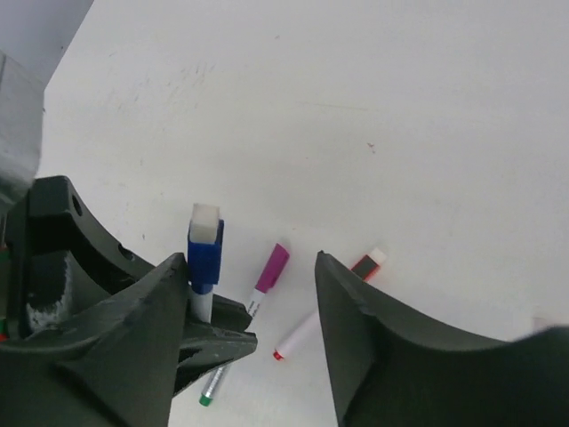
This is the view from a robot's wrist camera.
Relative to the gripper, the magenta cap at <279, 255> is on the right.
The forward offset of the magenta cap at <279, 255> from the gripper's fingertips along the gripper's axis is ten centimetres.
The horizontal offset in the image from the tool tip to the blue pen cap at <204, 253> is two centimetres left.
